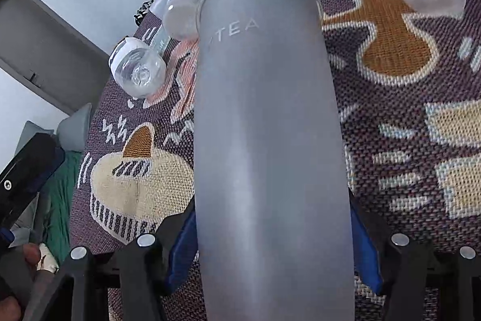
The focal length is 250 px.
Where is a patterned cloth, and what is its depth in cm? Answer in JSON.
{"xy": [468, 117], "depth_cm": 10.5}
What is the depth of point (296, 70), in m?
0.10
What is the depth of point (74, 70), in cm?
198.0
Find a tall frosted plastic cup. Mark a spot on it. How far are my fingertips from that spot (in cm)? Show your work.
Where the fingertips would meet: at (273, 195), depth ~ 12.9 cm
Tall frosted plastic cup: at (272, 208), depth ~ 8.1 cm
Ahead = object depth - fingertip depth = 8.1 - 12.9 = -4.8 cm
Right of the fingertips ~ -0.1 cm
Down from the fingertips ~ -0.9 cm
Distance = sqrt(ahead**2 + right**2 + down**2) = sqrt((-4.8)**2 + (-0.1)**2 + (-0.9)**2) = 4.9 cm
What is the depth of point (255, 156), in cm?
8.7
